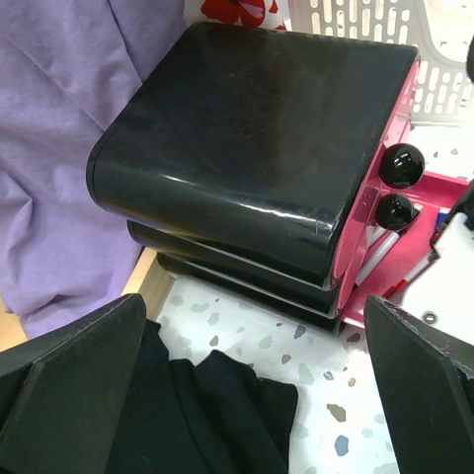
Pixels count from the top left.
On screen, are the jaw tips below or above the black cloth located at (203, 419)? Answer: In the frame, the jaw tips are above the black cloth located at (203, 419).
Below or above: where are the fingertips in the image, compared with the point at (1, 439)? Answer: In the image, the fingertips are above the point at (1, 439).
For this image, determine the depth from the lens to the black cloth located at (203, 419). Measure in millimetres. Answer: Approximately 280mm.
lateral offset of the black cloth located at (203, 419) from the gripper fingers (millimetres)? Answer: For the black cloth located at (203, 419): 44mm left.
